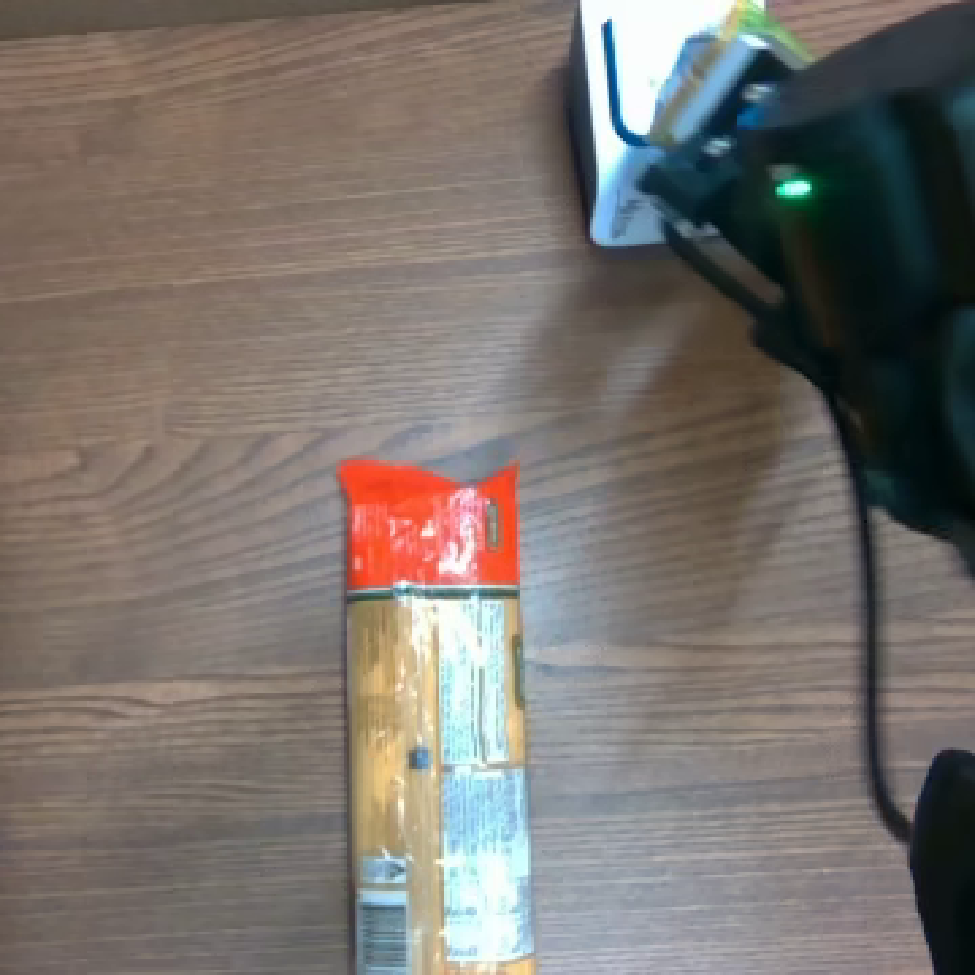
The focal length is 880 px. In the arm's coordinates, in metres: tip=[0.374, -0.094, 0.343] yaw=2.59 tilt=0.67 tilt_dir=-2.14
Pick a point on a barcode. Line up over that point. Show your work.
Barcode: pixel (383, 919)
Going straight down, the gripper lands at: (429, 713)
Offset right in the image ≈ -0.020 m
Offset up in the image ≈ -0.090 m
Image right, in the arm's axes = (cos(yaw), sin(yaw)) = (cos(2.59), sin(2.59)) = (-0.852, 0.524)
Image up, in the arm's axes = (-sin(yaw), cos(yaw)) = (-0.524, -0.852)
Move = offset right × image right + offset up × image up = -0.020 × (-0.852, 0.524) + (-0.090) × (-0.524, -0.852) = (0.064, 0.066) m
Goal = tip + move = (0.374, -0.094) + (0.064, 0.066) = (0.438, -0.028) m
Distance to move = √(0.064² + 0.066²) = 0.092 m
Lined up already (within 0.02 m)? 0.092 ≥ 0.02, so no
